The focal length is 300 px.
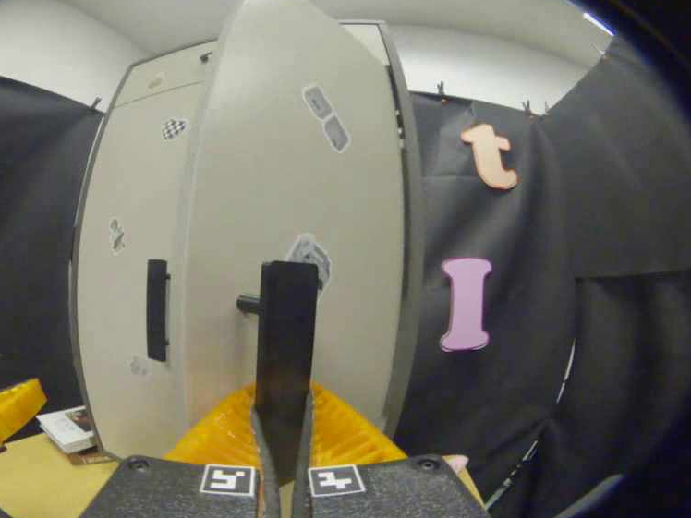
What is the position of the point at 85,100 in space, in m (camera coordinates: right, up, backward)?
(-1.119, 0.884, -0.769)

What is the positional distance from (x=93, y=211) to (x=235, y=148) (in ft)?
1.259

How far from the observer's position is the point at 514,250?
85.4 cm

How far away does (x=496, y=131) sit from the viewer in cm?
89.1

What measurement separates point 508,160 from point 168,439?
1244 mm

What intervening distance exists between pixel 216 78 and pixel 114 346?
0.436 metres

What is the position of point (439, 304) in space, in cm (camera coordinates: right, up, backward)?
(28.5, -14.7, -84.8)

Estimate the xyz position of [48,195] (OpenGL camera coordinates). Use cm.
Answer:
(-106.9, 30.0, -65.5)

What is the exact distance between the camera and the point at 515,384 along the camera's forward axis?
0.822 meters

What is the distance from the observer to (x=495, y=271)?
84.6 centimetres

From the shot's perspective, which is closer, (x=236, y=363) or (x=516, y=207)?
(x=236, y=363)

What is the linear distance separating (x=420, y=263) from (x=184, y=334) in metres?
0.248

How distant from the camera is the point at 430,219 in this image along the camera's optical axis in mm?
875

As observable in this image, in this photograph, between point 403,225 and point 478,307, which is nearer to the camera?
point 403,225

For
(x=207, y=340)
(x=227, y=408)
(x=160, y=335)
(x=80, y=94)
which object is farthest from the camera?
(x=80, y=94)

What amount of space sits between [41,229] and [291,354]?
119.0cm

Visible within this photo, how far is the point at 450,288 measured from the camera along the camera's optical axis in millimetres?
851

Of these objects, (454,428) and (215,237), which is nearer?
(215,237)

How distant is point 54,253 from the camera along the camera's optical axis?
2.317ft

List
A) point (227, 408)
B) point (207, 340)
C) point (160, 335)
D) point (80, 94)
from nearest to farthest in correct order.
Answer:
point (227, 408) → point (207, 340) → point (160, 335) → point (80, 94)

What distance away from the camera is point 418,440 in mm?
824

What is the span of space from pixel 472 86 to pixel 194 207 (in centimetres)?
124.6

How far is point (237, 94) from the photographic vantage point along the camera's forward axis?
15.5 centimetres
